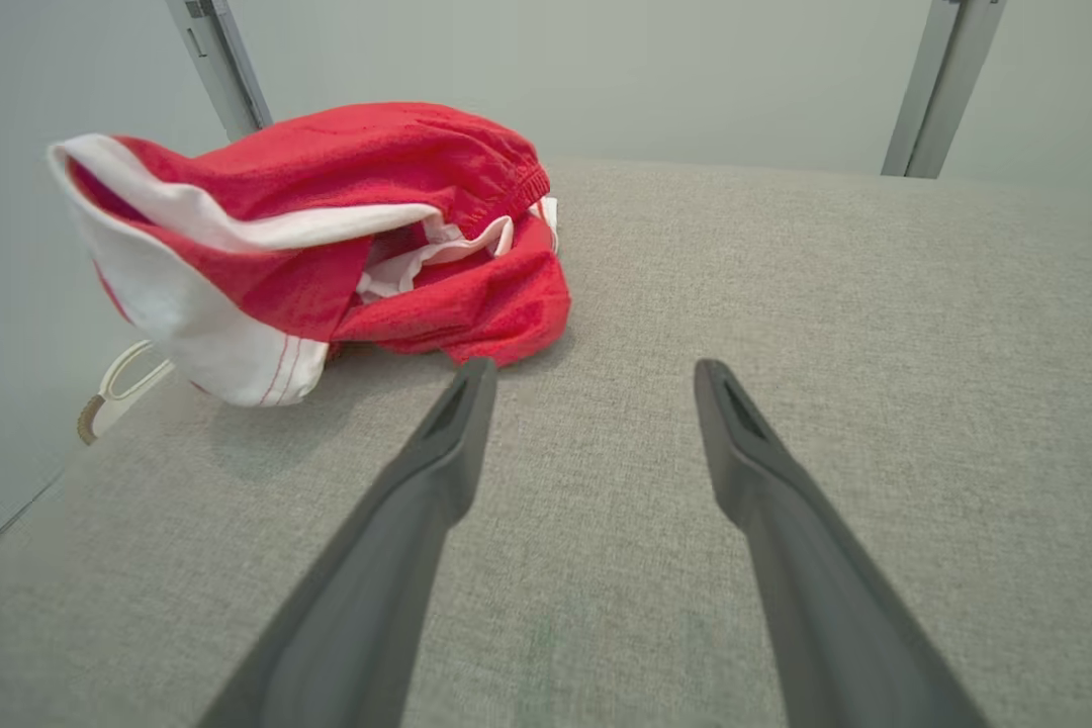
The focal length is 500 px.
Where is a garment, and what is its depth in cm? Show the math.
Pixel: (351, 229)
Opposite edges: (101, 279), (553, 228)
Span in pixels = sqrt((553 - 101)**2 + (279 - 228)**2) = 455 px
Actual span ~ 19.2 cm
Depth = focal length * actual span / span in pixels = 500 * 19.2 / 455 = 21.1 cm
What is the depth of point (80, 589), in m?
0.178
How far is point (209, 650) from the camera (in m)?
0.161
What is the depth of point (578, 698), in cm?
14.6
